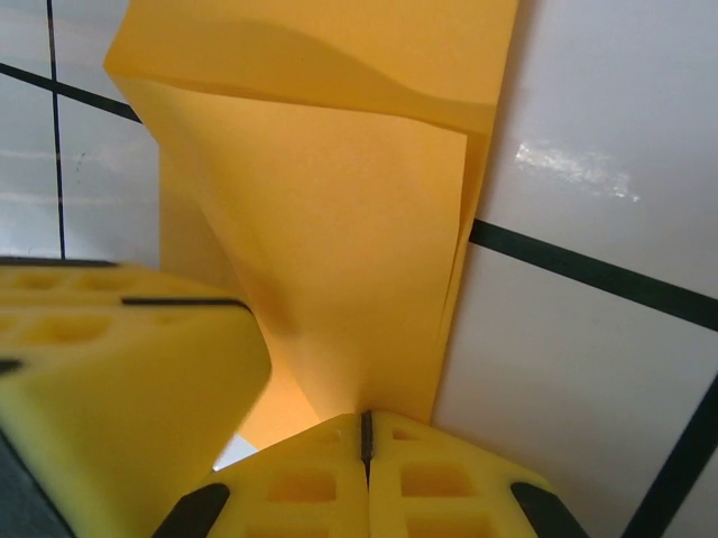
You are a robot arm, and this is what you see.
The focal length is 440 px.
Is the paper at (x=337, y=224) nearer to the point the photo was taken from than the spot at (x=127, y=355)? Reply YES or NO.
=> NO
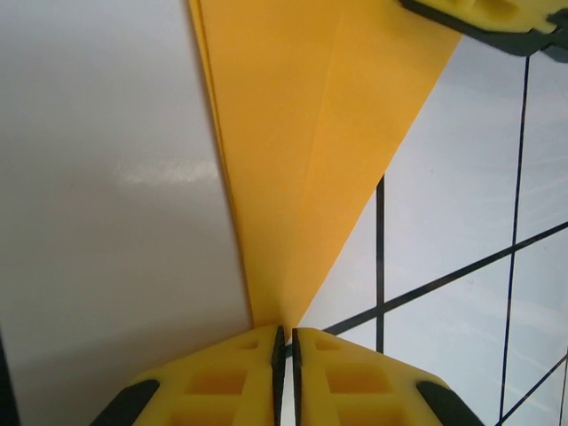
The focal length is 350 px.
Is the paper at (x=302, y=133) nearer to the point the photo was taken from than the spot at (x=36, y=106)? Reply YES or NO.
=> NO
